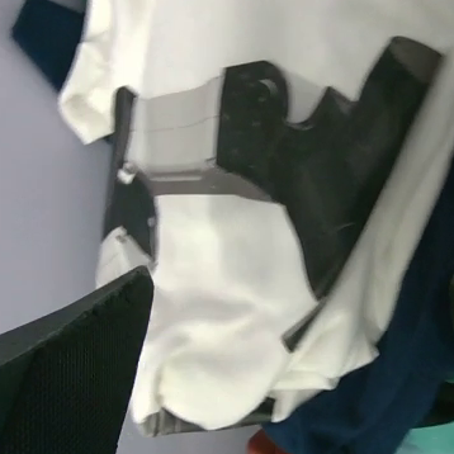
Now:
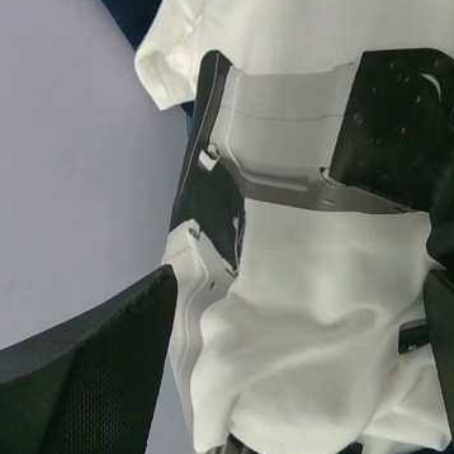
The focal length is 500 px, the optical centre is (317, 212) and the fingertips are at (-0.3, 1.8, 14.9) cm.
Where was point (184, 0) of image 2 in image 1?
[95, 51]
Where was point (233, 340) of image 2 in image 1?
[157, 323]
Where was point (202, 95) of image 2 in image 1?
[114, 121]
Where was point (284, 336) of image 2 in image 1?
[193, 315]
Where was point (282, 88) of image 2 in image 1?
[173, 103]
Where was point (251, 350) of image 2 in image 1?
[169, 330]
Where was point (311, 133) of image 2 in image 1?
[197, 134]
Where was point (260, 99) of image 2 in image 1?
[159, 115]
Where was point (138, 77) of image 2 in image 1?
[63, 118]
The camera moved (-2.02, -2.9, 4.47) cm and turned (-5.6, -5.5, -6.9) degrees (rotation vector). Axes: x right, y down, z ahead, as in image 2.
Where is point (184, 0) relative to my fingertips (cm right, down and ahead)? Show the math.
Same point in image 1: (95, 51)
Lens distortion: small
With the camera's turn undone = (95, 51) rotated by (5.6, 5.5, 6.9) degrees = (166, -21)
Shift in y = -21 - 0 = -21 px
Pixels from centre = -21 - 212 = -233 px
Depth = (focal length * move down - pixels from centre * move ahead) / shift = (500 * (-2.9) - (-233) * 4.47) / (-21) = (-1450 - (-1041.51)) / (-21) = -408.49 / (-21) = 19.5 cm
Right of the camera = (x - centre x) * depth / focal length = (184 - 317) * 19.5 / 500 = -5.2 cm
Down from the camera = (y - centre y) * depth / focal length = (0 - 212) * 19.5 / 500 = -8.3 cm
Offset = (right, down, depth) - fingertips = (-5.2, -8.3, 19.5) - (-0.3, 1.8, 14.9) = (-4.9, -10.1, 4.6) cm
Is that point where the fingertips would close? no
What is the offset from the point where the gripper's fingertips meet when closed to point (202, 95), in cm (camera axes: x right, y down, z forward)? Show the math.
Same point in image 1: (114, 121)
Lens distortion: small
With the camera's turn undone = (114, 121) rotated by (5.6, 5.5, 6.9) degrees = (179, 52)
Shift in y = 52 - 95 = -43 px
Pixels from centre = 52 - 212 = -160 px
Depth = (focal length * move down - pixels from centre * move ahead) / shift = (500 * (-2.9) - (-160) * 4.47) / (-43) = (-1450 - (-715.2)) / (-43) = -734.8 / (-43) = 17.1 cm
Right of the camera = (x - centre x) * depth / focal length = (202 - 317) * 17.1 / 500 = -3.9 cm
Down from the camera = (y - centre y) * depth / focal length = (95 - 212) * 17.1 / 500 = -4.0 cm
Offset = (right, down, depth) - fingertips = (-3.9, -4.0, 17.1) - (-0.3, 1.8, 14.9) = (-3.6, -5.8, 2.2) cm
Is that point where the fingertips would close? no
